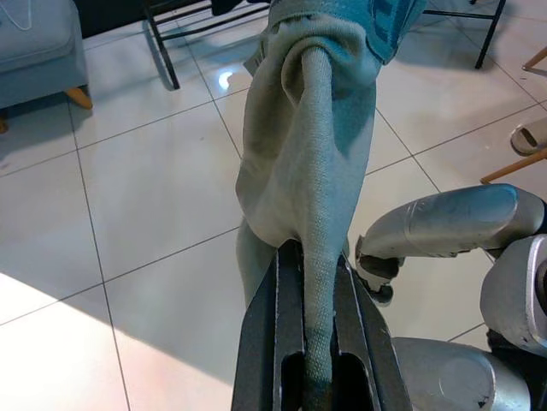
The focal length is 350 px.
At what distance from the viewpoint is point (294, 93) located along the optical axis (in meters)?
0.09

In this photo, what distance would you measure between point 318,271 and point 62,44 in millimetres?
1243

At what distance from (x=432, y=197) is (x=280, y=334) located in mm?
540

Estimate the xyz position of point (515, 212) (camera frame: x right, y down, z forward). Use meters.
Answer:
(0.298, 0.007, 0.422)

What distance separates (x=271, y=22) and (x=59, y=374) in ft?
3.77

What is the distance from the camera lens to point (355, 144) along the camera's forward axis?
10.7 centimetres

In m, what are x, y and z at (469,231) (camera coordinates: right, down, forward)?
(0.267, 0.034, 0.469)

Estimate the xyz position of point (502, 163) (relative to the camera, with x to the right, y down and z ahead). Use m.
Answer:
(0.807, -0.155, 1.211)

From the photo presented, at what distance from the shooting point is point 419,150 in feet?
4.03

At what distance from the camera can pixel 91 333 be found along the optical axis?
98.0 cm

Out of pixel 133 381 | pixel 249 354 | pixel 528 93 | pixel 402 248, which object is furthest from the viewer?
pixel 528 93

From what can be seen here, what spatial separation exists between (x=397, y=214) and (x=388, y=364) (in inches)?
22.39

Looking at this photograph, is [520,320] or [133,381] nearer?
[520,320]

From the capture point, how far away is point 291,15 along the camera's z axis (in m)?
0.09

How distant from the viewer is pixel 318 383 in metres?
0.07

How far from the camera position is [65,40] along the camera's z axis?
1017 mm

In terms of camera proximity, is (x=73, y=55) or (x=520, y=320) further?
(x=73, y=55)

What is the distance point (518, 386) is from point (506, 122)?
1226 millimetres

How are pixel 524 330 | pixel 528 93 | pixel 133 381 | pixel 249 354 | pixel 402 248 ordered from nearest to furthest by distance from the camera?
1. pixel 249 354
2. pixel 524 330
3. pixel 402 248
4. pixel 133 381
5. pixel 528 93

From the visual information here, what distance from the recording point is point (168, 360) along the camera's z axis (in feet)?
3.09

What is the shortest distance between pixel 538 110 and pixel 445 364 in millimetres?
1335

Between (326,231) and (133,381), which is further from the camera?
(133,381)

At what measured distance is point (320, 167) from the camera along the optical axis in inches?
3.00
